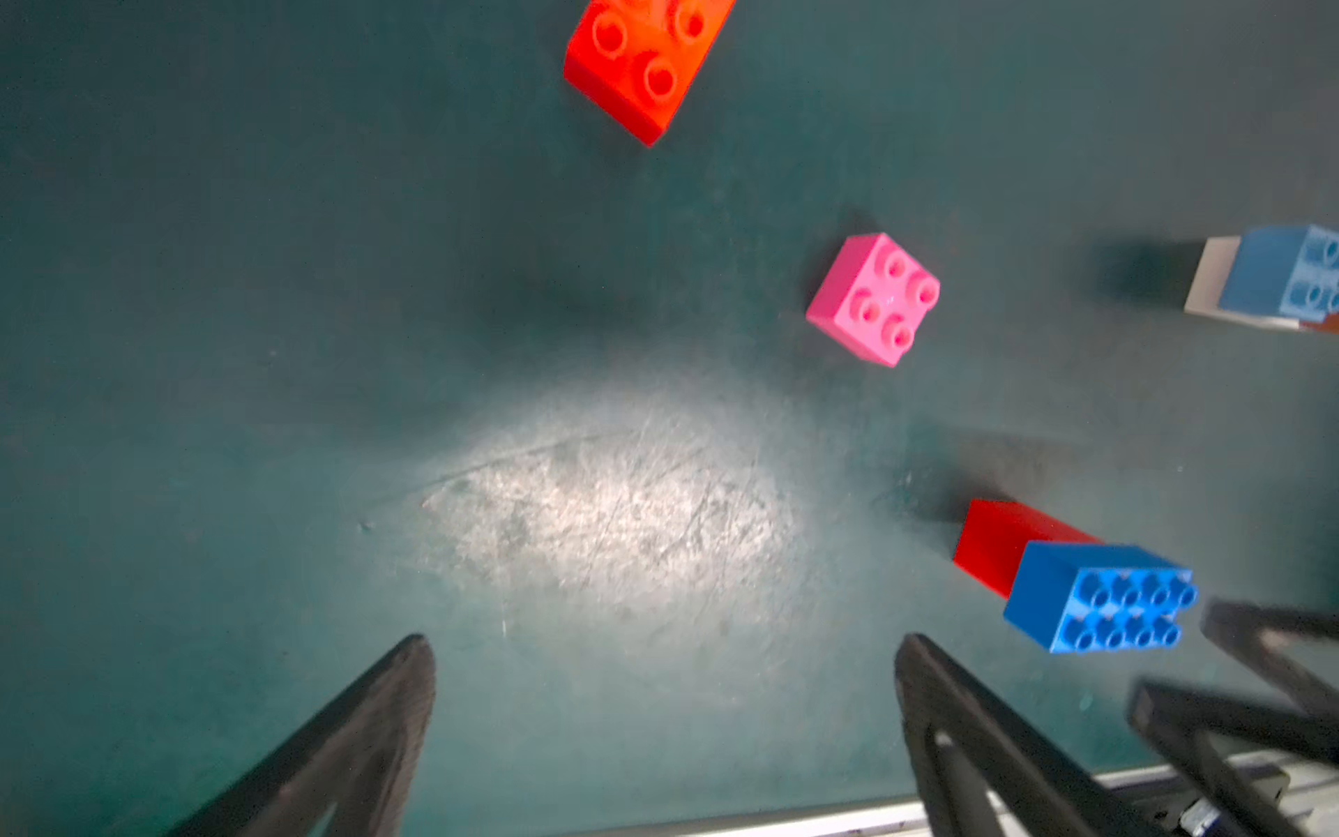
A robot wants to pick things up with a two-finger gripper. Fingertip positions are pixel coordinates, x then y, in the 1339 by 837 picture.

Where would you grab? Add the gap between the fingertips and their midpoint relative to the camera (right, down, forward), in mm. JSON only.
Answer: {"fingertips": [[796, 247], [924, 351]], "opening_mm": 68, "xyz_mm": [73, -36, 171]}

